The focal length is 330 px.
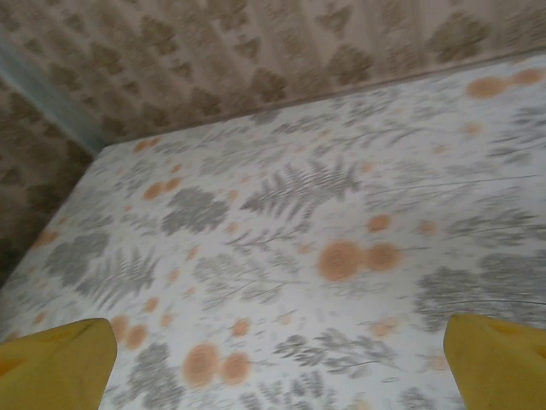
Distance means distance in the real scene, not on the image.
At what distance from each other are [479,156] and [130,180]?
0.563m

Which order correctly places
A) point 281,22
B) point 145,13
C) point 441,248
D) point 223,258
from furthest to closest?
point 145,13 > point 281,22 > point 223,258 > point 441,248

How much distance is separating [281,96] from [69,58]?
1.389 ft

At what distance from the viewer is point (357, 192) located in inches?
14.71

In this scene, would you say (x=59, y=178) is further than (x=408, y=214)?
Yes

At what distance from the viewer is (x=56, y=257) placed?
578 millimetres

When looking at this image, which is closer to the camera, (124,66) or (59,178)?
(124,66)

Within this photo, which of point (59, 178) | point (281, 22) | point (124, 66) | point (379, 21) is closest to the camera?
point (379, 21)

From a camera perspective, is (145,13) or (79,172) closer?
(145,13)

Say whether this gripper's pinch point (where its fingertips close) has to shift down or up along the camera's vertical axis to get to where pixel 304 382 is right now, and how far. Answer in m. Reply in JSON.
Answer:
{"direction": "down", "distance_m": 0.113}

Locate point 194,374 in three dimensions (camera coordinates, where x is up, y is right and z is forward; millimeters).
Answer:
(-167, -80, 326)

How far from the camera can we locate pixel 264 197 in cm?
43.4

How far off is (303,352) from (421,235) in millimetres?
152

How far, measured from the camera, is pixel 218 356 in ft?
1.069

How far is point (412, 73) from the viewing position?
47.3 centimetres

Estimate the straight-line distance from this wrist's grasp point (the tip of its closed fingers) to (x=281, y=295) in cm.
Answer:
25.0

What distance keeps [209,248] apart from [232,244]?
3.4 centimetres

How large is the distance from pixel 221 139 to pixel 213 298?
29.4 centimetres

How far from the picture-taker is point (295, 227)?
1.253ft

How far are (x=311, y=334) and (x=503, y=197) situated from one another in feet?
0.695

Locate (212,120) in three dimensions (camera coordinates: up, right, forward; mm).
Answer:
(169, -127, 666)

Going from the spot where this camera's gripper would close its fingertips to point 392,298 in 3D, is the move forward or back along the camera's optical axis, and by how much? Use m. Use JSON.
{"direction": "forward", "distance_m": 0.193}

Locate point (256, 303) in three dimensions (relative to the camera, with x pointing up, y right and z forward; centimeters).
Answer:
(-10.2, -2.0, 34.4)

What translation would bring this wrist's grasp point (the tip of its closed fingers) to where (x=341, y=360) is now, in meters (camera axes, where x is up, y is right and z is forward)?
(-0.093, 0.054, 0.182)

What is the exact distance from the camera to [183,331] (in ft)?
1.188

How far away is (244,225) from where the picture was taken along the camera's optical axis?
0.420 meters

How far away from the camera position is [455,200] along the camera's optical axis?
0.316 m
